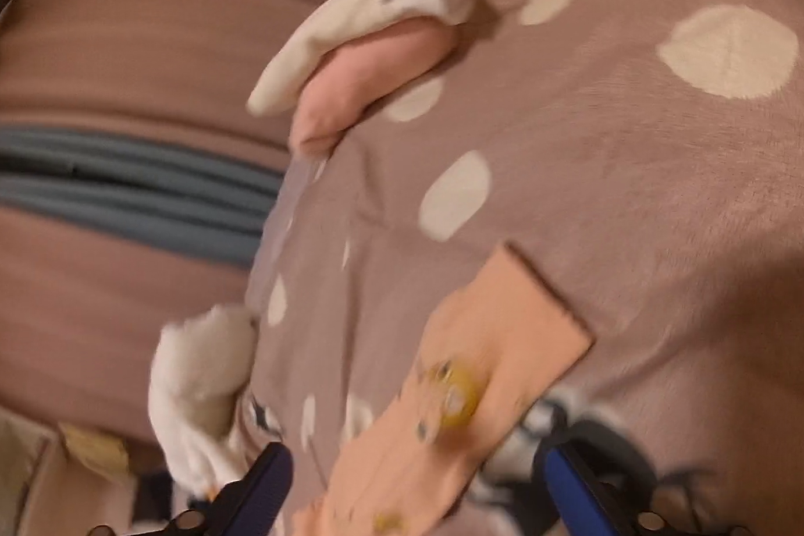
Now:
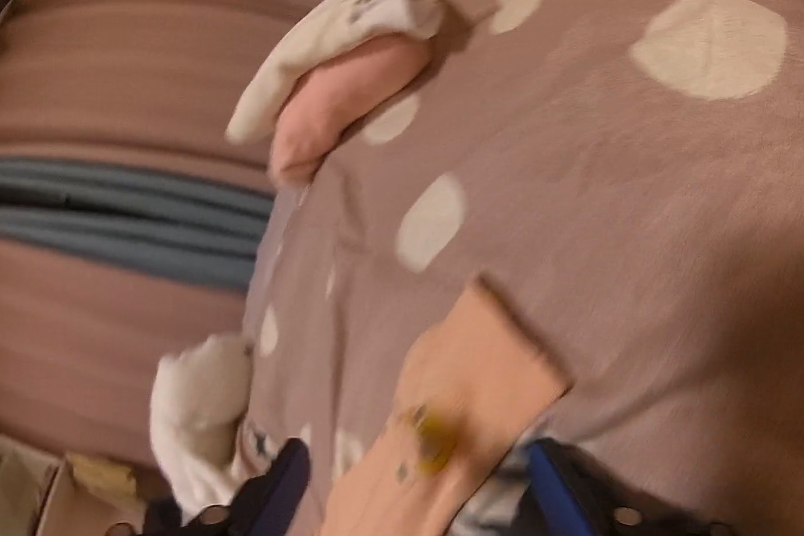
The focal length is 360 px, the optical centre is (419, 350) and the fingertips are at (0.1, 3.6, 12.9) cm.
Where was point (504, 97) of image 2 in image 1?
[531, 84]
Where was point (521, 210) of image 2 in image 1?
[547, 186]
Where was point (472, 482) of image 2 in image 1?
[493, 439]
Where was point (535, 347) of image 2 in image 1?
[561, 306]
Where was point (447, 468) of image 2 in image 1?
[469, 426]
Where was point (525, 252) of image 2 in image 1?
[550, 224]
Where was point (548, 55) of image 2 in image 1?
[576, 49]
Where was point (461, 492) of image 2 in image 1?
[482, 449]
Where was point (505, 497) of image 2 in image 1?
[524, 453]
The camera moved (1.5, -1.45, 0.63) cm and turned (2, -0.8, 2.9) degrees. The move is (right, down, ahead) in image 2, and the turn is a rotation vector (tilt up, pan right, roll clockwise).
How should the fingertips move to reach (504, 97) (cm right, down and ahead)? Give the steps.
In image 1: (531, 84)
Lens distortion: too large to triangulate
Depth ≈ 18.5 cm
Right of the camera ≈ 5.5 cm
Down from the camera ≈ -16.3 cm
Offset = (right, down, depth) - fingertips = (5.5, -16.3, 18.5) - (0.1, 3.6, 12.9) = (5.4, -19.9, 5.6) cm
If I closed now, would that point be between the fingertips? no
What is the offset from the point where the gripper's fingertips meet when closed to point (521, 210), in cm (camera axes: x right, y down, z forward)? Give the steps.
In image 1: (547, 186)
Lens distortion: too large to triangulate
Depth ≈ 15.9 cm
Right of the camera ≈ 4.9 cm
Down from the camera ≈ -6.7 cm
Offset = (right, down, depth) - fingertips = (4.9, -6.7, 15.9) - (0.1, 3.6, 12.9) = (4.8, -10.3, 3.0) cm
If I closed now, would that point be between the fingertips? no
